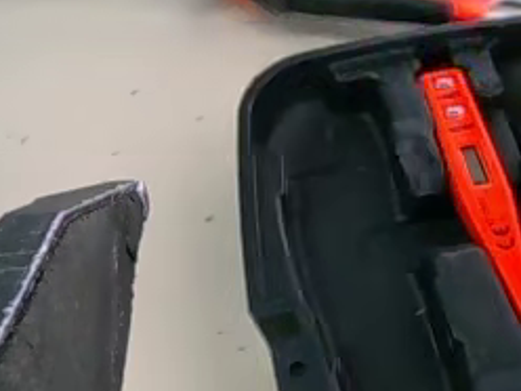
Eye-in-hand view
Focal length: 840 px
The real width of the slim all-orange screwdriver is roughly 19 mm.
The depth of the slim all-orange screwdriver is 270 mm.
